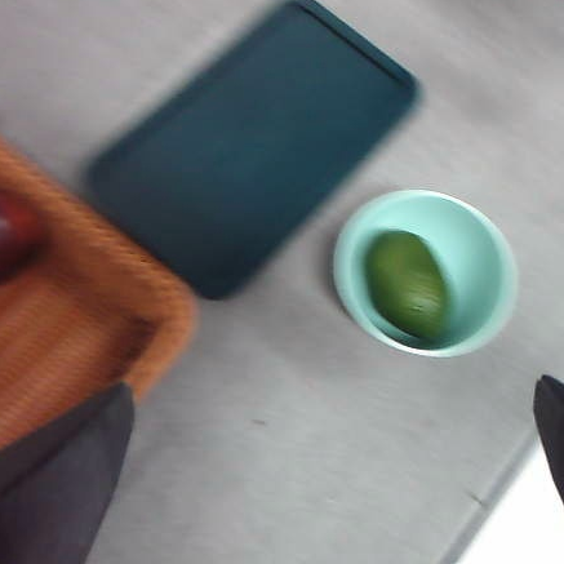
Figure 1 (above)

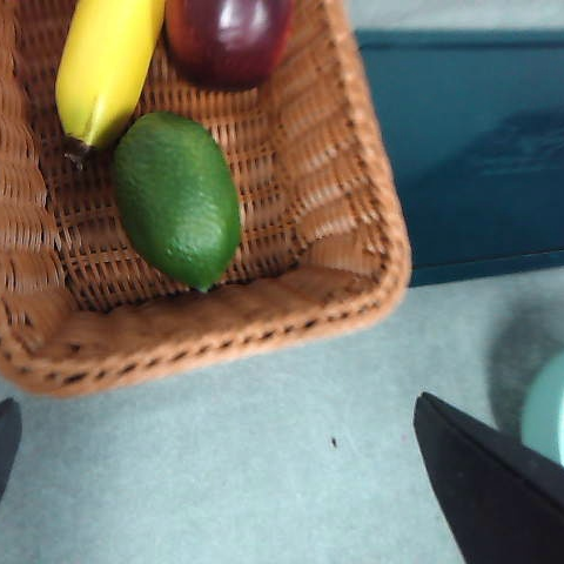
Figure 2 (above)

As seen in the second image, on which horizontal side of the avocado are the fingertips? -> right
